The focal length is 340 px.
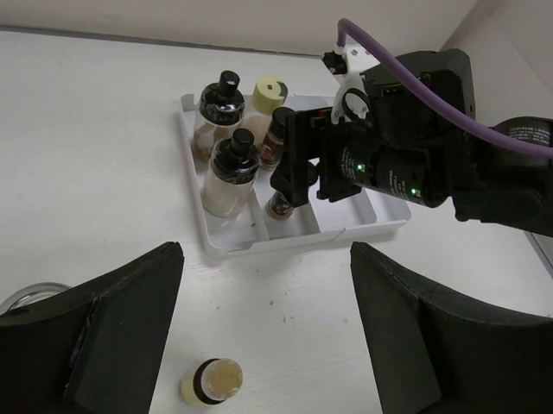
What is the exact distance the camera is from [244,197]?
45.0 centimetres

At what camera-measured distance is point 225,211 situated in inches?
18.24

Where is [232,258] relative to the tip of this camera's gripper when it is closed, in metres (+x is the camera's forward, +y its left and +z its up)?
(0.307, 0.057, -0.046)

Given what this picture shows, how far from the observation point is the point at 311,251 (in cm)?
49.9

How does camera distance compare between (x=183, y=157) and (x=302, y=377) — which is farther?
(x=183, y=157)

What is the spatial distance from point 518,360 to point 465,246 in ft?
2.07

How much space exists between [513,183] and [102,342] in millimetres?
254

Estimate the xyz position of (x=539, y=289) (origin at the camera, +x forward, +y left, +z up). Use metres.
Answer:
(0.613, -0.478, -0.142)

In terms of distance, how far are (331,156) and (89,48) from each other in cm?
47.1

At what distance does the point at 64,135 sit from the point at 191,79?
22.7cm

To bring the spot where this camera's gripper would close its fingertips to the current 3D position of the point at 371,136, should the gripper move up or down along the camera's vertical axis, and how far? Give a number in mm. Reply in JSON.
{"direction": "up", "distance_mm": 85}

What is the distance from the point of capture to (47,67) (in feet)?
1.66

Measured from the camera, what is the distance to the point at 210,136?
1.528 ft

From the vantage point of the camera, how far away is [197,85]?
0.58m

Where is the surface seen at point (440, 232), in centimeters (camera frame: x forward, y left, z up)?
(60.1, -28.8, -3.7)

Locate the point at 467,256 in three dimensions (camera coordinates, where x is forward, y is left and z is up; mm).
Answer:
(594, -333, -79)

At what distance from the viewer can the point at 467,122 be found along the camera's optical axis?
8.27 inches

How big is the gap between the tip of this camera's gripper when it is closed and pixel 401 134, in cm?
15.9

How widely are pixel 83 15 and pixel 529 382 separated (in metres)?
0.70

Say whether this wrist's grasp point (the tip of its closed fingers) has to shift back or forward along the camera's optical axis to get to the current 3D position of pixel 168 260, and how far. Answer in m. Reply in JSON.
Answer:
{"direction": "back", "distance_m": 0.020}

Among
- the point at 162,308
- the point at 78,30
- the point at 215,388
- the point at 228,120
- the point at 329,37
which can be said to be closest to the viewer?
the point at 162,308

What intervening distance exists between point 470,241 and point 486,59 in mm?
485

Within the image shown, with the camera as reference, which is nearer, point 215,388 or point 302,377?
point 215,388

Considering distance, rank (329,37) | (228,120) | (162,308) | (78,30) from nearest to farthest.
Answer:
(162,308)
(228,120)
(78,30)
(329,37)

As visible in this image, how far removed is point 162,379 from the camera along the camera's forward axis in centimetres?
36.6

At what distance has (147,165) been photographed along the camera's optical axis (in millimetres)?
482

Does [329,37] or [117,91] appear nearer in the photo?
[117,91]
